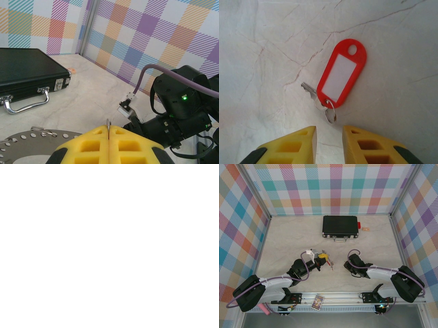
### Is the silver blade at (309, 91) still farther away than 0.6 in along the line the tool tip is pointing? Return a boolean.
True

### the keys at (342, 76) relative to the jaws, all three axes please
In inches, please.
The keys at (342, 76) are 0.3 in to the right, 1.4 in up and 0.5 in forward.

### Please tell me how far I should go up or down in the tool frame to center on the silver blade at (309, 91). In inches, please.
The silver blade at (309, 91) is 0.7 in up.

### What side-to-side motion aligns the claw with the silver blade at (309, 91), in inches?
About 0.6 in to the left.

